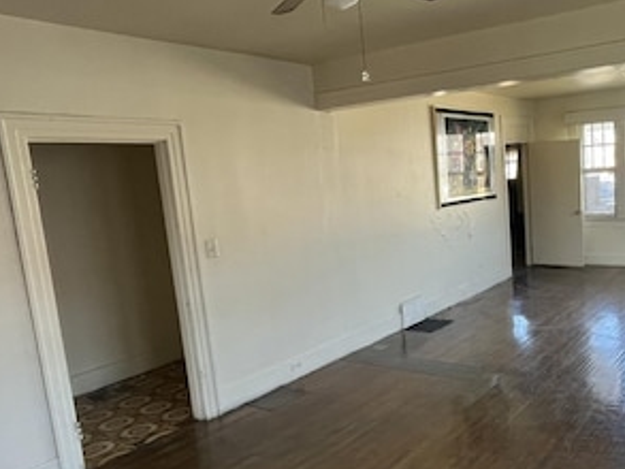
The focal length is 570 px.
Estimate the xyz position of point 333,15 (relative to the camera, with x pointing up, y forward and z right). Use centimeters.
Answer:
(116, 313, 15)

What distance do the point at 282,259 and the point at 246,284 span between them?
36cm

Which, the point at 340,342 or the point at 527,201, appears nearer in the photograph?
the point at 340,342

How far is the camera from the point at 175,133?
12.4 ft

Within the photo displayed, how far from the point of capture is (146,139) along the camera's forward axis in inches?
146

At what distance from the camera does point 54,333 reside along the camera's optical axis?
3.39m

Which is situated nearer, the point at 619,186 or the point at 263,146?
the point at 263,146

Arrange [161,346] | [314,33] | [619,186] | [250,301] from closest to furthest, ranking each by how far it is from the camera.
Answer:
1. [314,33]
2. [250,301]
3. [161,346]
4. [619,186]

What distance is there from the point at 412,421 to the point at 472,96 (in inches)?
161

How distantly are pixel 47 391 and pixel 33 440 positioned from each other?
0.80 feet

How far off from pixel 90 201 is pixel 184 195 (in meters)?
1.46

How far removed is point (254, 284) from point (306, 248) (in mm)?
530

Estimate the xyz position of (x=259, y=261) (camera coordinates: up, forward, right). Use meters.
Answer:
(-0.19, 4.20, -0.31)

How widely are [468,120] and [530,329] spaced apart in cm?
248

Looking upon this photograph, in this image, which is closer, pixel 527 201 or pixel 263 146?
pixel 263 146

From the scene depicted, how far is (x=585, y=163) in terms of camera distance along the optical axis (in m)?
7.09

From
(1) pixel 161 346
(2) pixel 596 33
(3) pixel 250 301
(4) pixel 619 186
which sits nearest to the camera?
(2) pixel 596 33

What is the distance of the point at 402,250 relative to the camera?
210 inches

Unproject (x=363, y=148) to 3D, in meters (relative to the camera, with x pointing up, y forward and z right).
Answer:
(0.74, 4.93, 0.48)

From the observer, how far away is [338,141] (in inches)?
186

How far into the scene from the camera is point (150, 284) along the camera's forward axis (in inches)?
208

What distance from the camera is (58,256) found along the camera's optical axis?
4827 millimetres

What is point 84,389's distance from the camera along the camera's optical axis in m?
4.83
